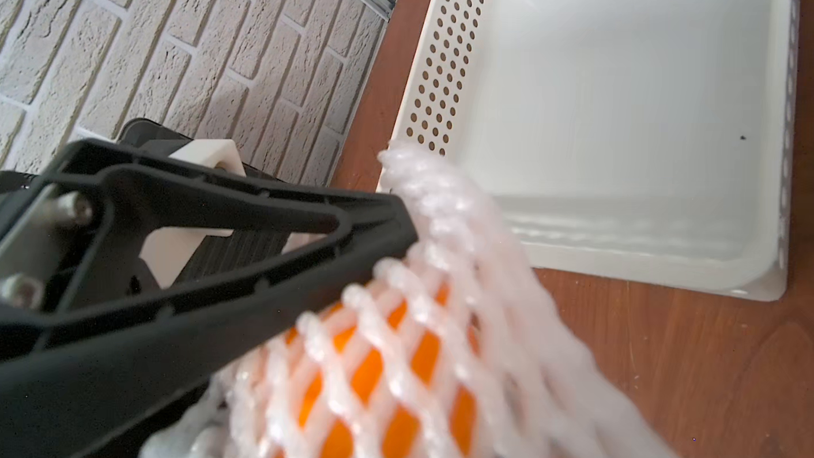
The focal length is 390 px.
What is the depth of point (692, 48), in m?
0.257
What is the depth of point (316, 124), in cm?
66.1
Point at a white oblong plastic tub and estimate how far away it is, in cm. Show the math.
Position in the image: (601, 82)
Opposite edges: (416, 56), (794, 73)
Apparent size = √((794 - 416)² + (73 - 56)²) = 378 px
Real size ≈ 26.3 cm
Distance = focal length · real size / apparent size = 390 · 26.3 / 378 = 27.1 cm
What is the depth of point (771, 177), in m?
0.148
